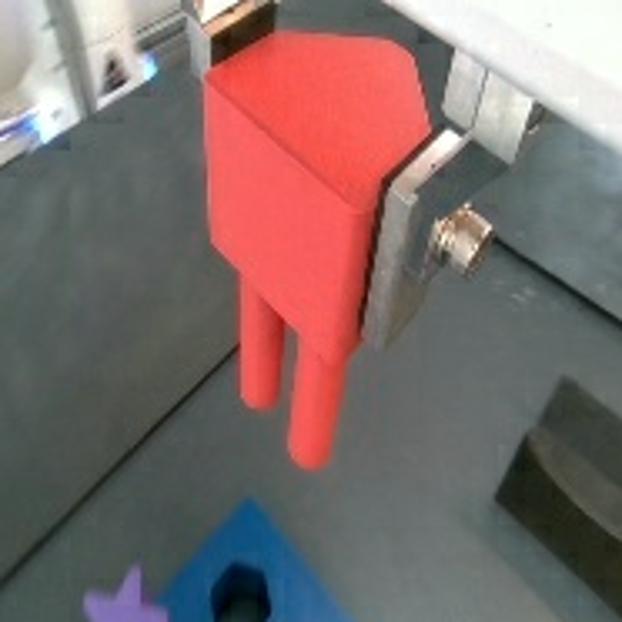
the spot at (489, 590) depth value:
0.416 metres.
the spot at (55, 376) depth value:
0.420 metres.
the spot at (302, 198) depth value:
0.122 metres.
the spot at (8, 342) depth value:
0.400 metres.
